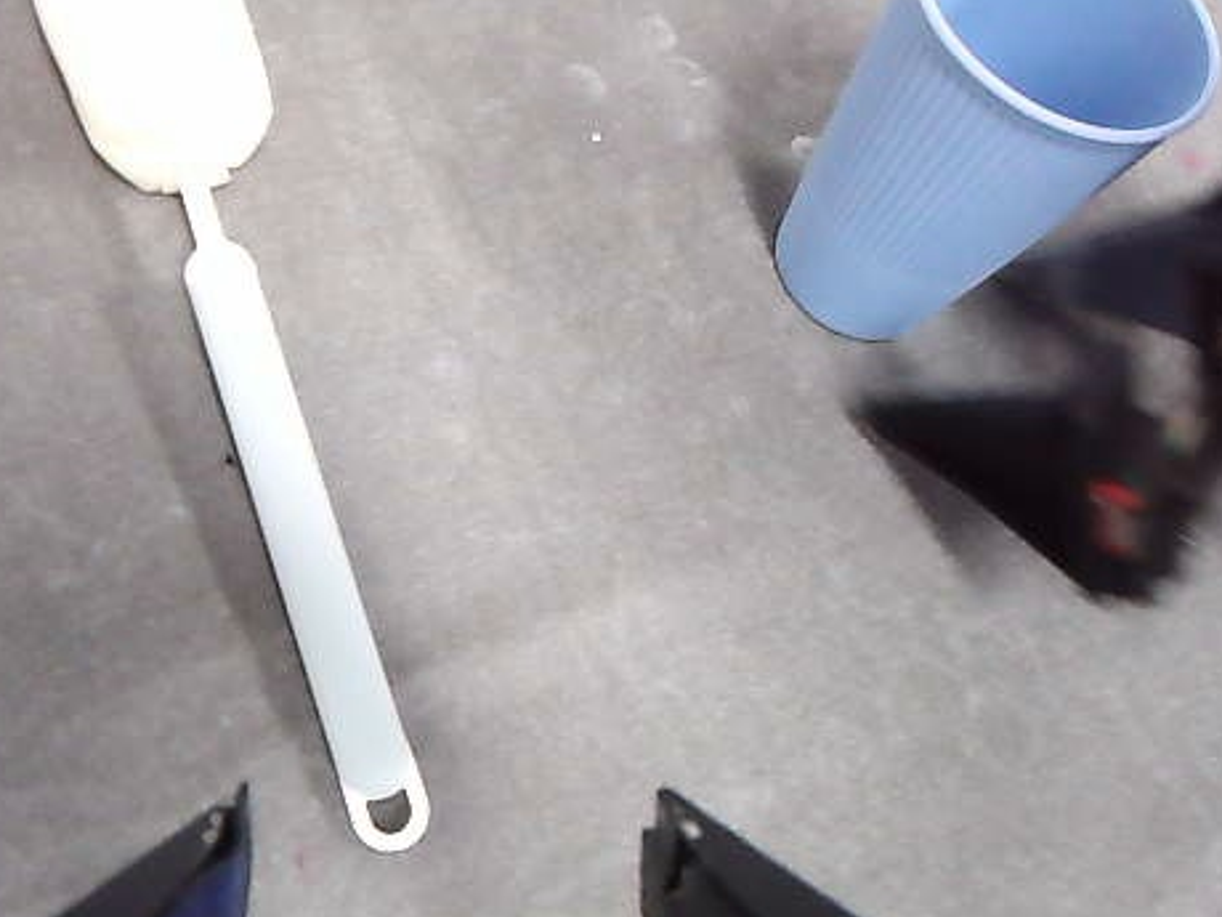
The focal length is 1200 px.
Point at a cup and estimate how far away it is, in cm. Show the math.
Pixel: (989, 136)
Endpoints: (887, 6), (1056, 225)
Size in pixels = sqrt((1056 - 887)^2 + (225 - 6)^2) = 277 px
True size: about 6.9 cm
Depth = focal length * true size / size in pixels = 1200 * 6.9 / 277 = 29.9 cm
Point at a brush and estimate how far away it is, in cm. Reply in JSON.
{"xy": [277, 458], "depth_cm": 30.8}
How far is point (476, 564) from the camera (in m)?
0.329
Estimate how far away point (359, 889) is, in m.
0.291
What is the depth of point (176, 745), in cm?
29.5
